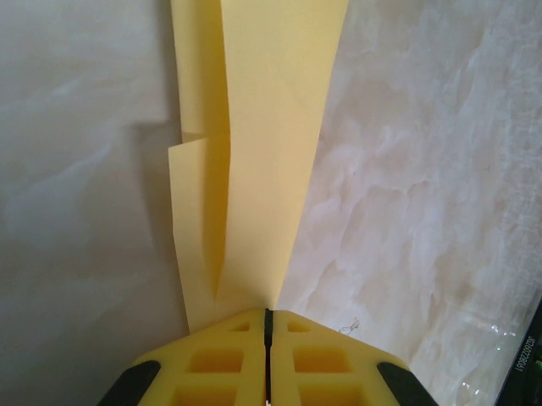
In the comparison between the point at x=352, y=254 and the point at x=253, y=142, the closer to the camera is the point at x=253, y=142.
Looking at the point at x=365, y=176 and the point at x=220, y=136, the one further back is the point at x=365, y=176.
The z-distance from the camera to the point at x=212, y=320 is 3.2 inches.
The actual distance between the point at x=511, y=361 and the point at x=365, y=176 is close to 11.7 inches.
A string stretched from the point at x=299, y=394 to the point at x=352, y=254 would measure 2.8 inches.
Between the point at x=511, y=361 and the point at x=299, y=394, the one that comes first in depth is the point at x=299, y=394.
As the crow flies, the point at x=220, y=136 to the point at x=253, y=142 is 0.4 inches.
